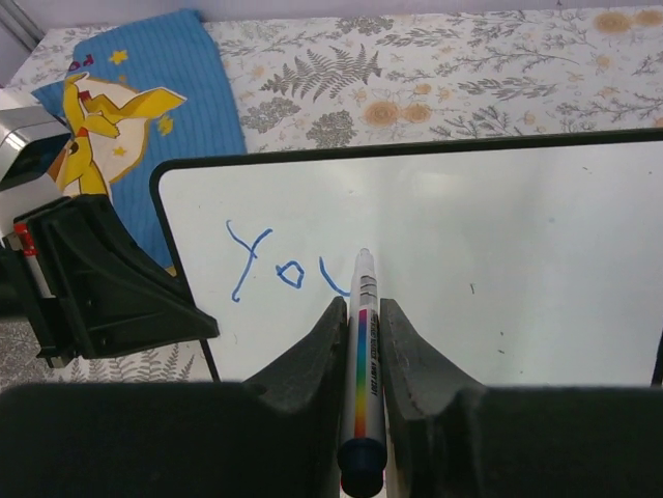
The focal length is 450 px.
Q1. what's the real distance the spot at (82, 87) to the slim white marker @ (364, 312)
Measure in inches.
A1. Approximately 25.2 inches

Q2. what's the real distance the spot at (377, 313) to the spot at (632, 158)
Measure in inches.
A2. Approximately 6.2 inches

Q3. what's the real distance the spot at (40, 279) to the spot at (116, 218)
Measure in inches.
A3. Approximately 2.4 inches

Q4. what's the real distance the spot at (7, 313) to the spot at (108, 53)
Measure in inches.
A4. Approximately 19.4 inches

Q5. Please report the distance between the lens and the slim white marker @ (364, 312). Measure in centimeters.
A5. Approximately 13.8 centimeters

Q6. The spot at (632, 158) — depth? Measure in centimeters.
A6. Approximately 20.2 centimeters

